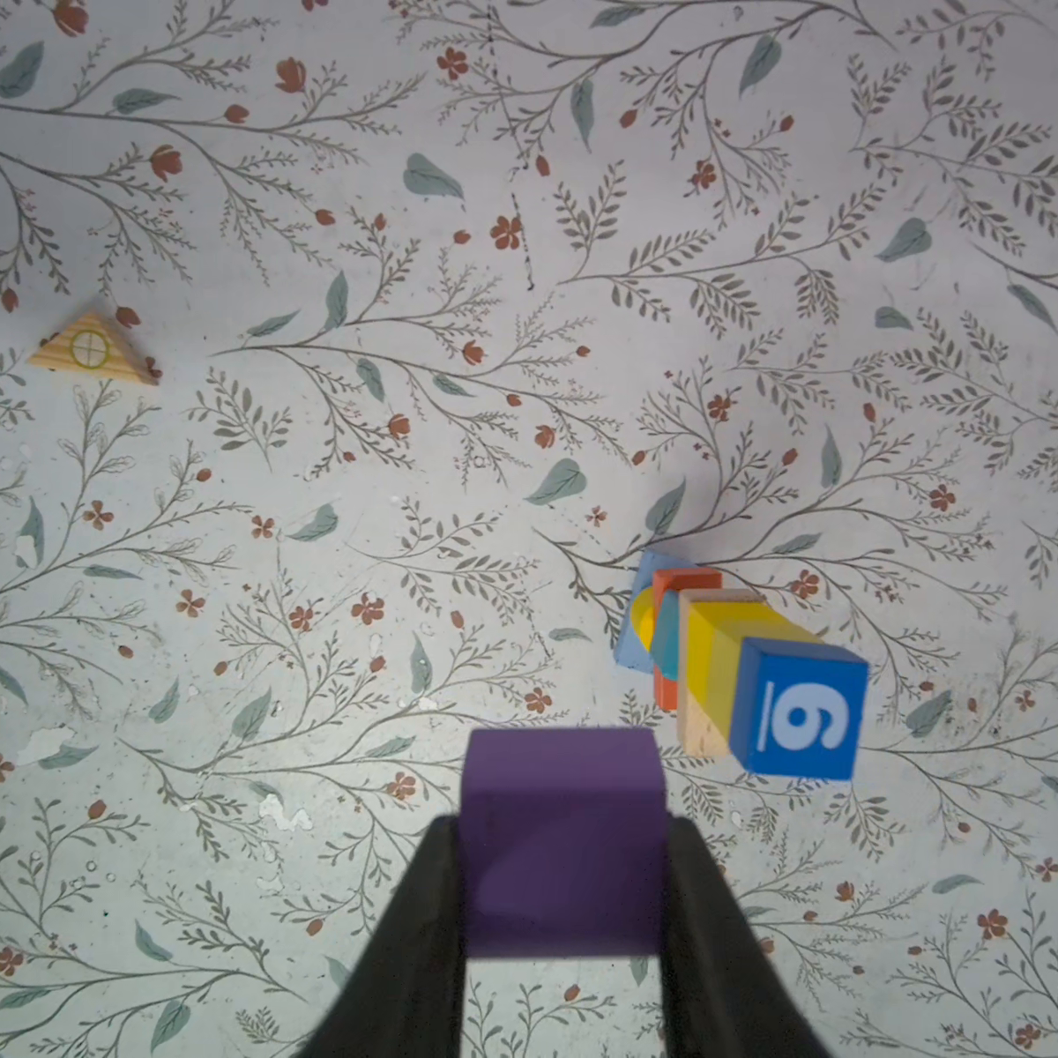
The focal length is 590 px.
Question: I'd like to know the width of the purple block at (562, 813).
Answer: approximately 3.0 cm

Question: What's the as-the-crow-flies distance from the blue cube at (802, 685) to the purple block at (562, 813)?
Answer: approximately 8.9 cm

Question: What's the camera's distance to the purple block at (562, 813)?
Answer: approximately 8.5 cm

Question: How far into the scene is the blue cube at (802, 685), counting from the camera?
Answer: approximately 14.9 cm

